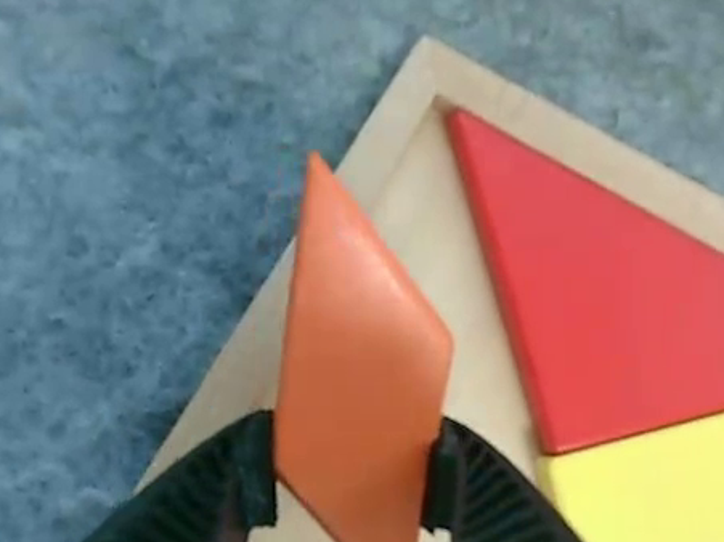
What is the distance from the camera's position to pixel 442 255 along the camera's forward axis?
0.146 m

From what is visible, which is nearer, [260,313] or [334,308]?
[334,308]

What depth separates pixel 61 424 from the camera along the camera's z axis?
0.141m

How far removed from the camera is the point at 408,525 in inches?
4.47

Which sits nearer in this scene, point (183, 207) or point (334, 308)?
point (334, 308)

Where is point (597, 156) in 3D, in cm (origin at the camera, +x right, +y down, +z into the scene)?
(4.6, -2.2, 14.4)

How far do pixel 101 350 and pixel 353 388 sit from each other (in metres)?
0.061

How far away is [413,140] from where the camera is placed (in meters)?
0.150

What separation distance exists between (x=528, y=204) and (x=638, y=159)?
0.024m

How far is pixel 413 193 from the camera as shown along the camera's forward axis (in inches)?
5.85

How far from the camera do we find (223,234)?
150mm

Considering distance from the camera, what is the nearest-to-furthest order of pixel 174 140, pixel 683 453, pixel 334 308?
1. pixel 334 308
2. pixel 683 453
3. pixel 174 140

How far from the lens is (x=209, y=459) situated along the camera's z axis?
0.347ft

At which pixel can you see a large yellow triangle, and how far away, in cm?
(687, 529), 12.9 cm

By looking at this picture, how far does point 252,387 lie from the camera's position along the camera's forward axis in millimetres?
139

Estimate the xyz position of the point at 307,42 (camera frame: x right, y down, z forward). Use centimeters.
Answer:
(-1.2, -4.9, 15.9)

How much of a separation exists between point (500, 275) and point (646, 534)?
0.176 feet

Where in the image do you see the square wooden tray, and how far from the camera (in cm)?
[622, 172], 14.3 cm

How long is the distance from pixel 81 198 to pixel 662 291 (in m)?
0.117

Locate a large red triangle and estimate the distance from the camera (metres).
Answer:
(622, 305), 0.137 metres
